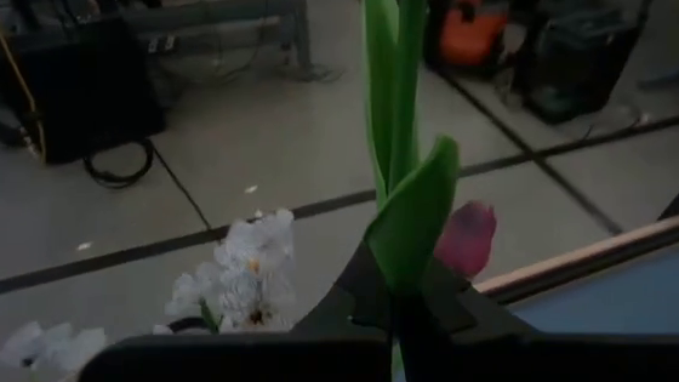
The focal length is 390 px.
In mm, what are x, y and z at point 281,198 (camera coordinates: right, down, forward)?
(-271, 35, 1878)

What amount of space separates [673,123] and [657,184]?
752 mm

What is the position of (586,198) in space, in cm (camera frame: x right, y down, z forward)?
(121.4, 3.7, 186.1)

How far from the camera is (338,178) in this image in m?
1.982

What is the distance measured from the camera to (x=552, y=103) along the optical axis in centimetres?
233.8

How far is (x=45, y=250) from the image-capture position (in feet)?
5.425

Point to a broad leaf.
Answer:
(408, 209)

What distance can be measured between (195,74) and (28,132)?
98.2 cm

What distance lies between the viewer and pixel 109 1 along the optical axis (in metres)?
2.097

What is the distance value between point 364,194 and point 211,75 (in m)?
1.455

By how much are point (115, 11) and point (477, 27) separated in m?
2.213

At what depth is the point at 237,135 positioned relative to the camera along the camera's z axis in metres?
2.261

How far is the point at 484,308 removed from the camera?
0.064 metres

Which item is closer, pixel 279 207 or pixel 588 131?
pixel 279 207

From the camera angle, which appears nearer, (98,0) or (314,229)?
(314,229)

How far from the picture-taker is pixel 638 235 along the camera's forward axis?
22.19 inches

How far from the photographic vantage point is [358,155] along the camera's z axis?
211.9 centimetres

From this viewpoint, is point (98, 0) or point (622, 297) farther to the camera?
point (98, 0)
